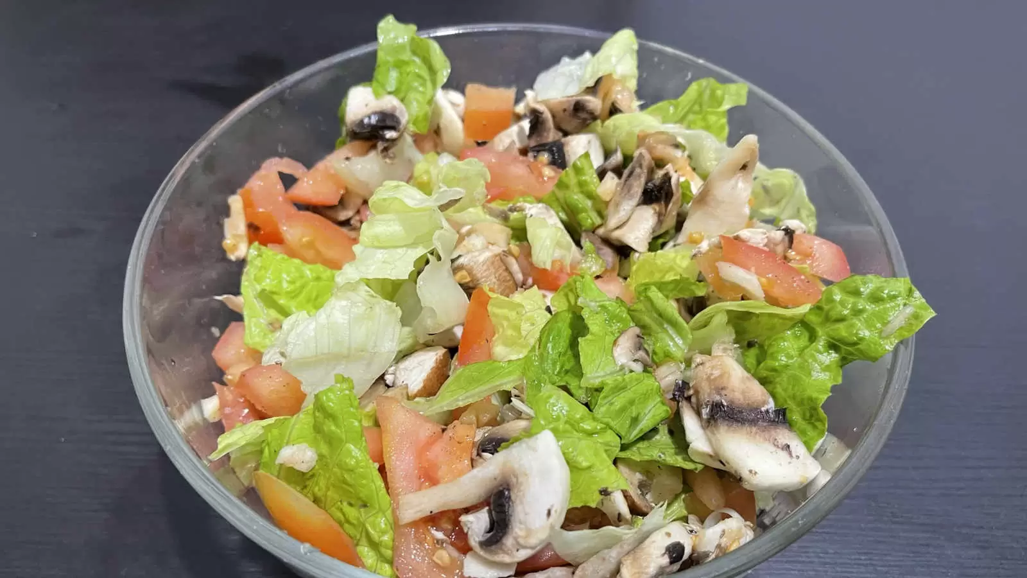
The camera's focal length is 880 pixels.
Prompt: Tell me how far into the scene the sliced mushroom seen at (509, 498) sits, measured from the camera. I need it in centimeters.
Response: 22.6 centimeters.

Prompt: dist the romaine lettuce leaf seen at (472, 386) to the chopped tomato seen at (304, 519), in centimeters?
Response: 6.0 centimeters.

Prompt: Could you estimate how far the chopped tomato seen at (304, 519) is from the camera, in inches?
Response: 9.6 inches.

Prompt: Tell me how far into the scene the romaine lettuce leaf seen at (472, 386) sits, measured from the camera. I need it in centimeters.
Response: 26.0 centimeters.

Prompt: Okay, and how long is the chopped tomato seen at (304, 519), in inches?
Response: 1.6 inches.

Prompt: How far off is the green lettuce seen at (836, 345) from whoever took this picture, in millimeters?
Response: 264 millimeters.

